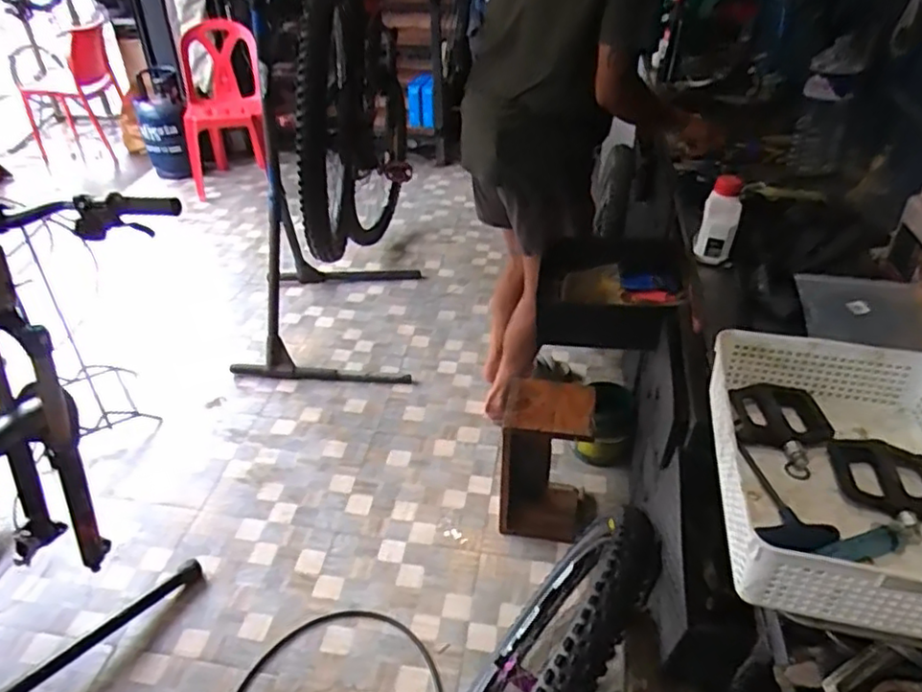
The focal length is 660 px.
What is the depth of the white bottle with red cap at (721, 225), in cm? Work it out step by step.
Endpoints: (732, 174), (708, 264)
True span ≈ 17.0 cm
Span in the image = √((732 - 708)² + (264 - 174)²) = 93 px
Depth = focal length × true span / span in the image = 660 × 17.0 / 93 = 120.6 cm
